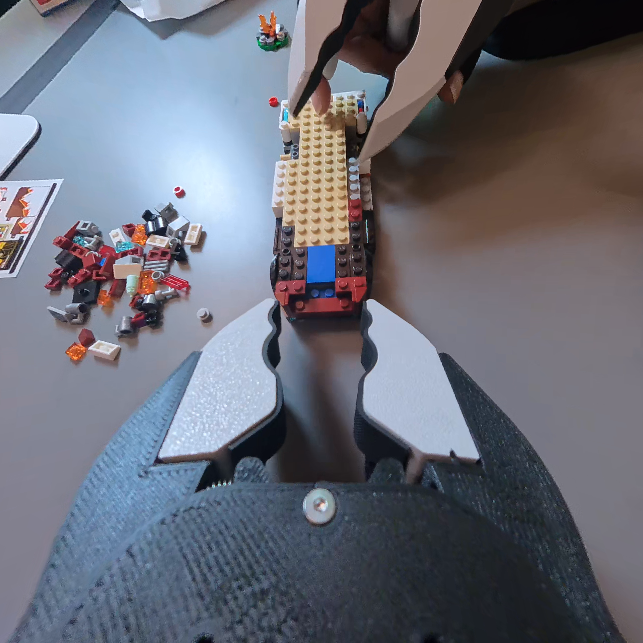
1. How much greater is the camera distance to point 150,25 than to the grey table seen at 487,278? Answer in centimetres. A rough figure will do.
16 centimetres farther.
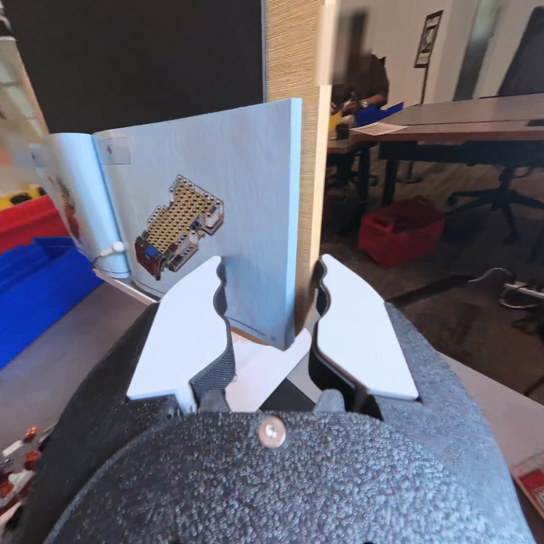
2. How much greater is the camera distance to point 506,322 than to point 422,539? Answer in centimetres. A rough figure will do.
102 centimetres farther.
